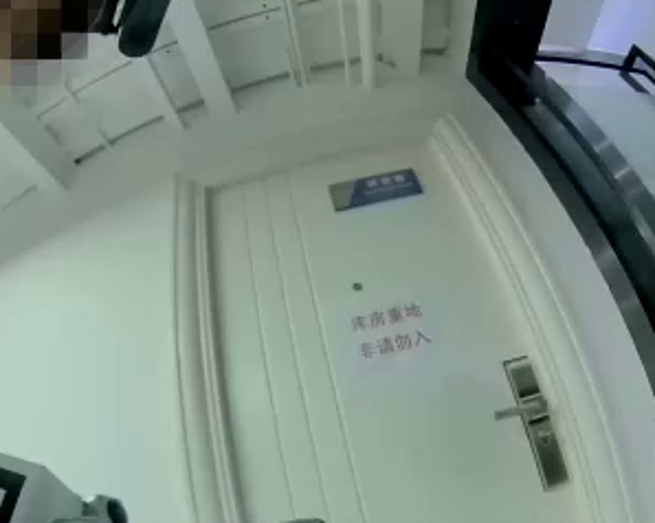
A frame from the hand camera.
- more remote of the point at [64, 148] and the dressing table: Not found
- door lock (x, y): [528, 420]
